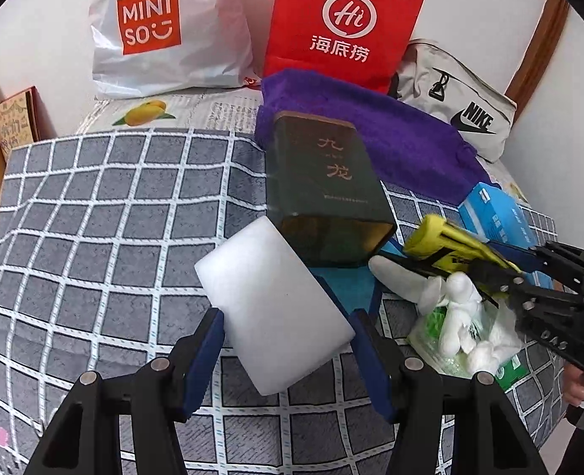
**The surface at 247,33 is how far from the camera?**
Somewhere near 29.9 centimetres.

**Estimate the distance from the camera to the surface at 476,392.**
I'd say 5.3 centimetres.

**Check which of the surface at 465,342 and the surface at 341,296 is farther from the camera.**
The surface at 341,296 lies farther out.

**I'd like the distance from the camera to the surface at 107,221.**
Its depth is about 17.5 centimetres.

